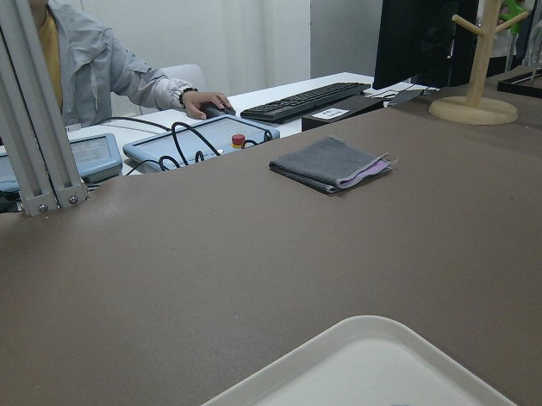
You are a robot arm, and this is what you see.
If I'm looking through this camera, how far away is the surface at (97, 245)?
=> ~403 millimeters
Which is at a greater distance from the camera, the surface at (421, 138) or the surface at (83, 224)?
=> the surface at (421, 138)
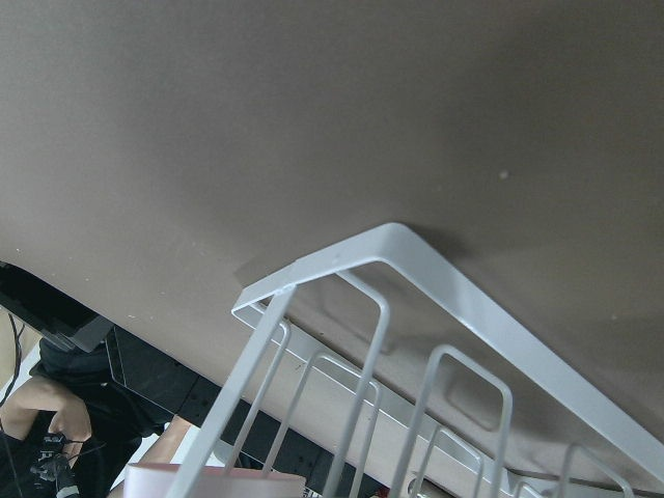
If I'm looking through this camera, how far away is the surface at (114, 405)?
=> ~1445 millimeters
Which is at a greater distance from the camera, the surface at (282, 29) or the surface at (660, 460)?
=> the surface at (660, 460)
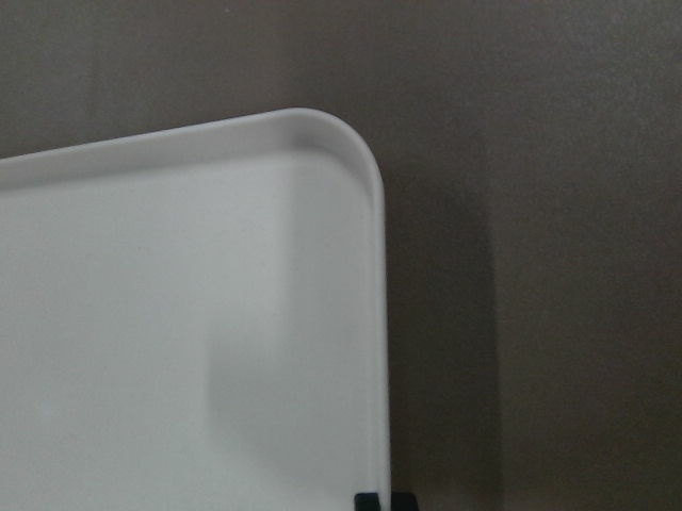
If I'm looking through this camera, how far away is the surface at (339, 53)?
=> ~197 millimeters
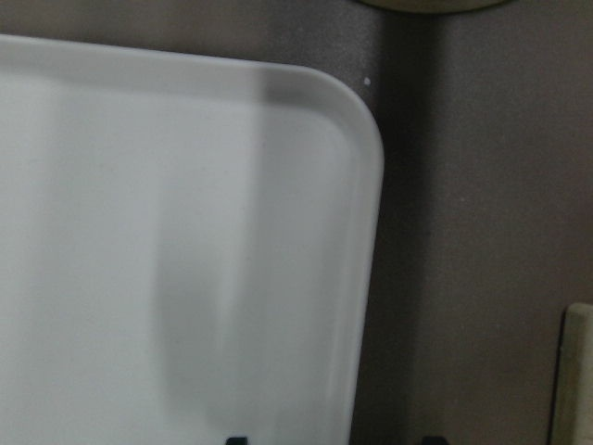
If I'm looking through this camera, how far away is the surface at (204, 257)?
=> ~163 millimeters
